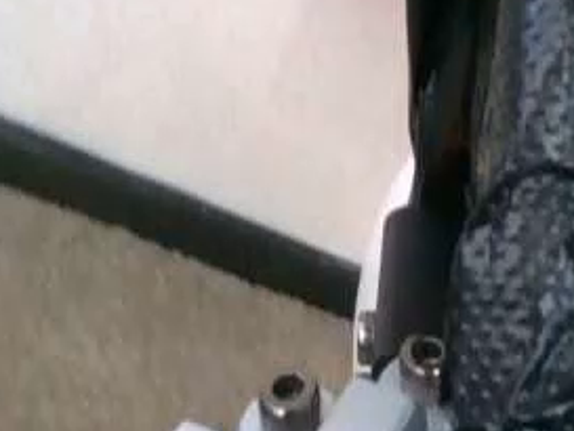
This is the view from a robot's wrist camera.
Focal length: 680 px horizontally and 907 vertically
Input: Which is the more distant of the point at column 55, row 375 and the point at column 278, row 322?
Output: The point at column 278, row 322.
Input: Find out if the point at column 38, row 62 is farther than 67 cm from the camera
Answer yes or no.
Output: No.
Input: is the point at column 148, row 99 closer than 70 cm to the camera
Answer yes or no.
Output: Yes.
Input: How much distance separates the camera from the point at column 156, row 133 in centimetres?
Output: Approximately 50.7 cm.
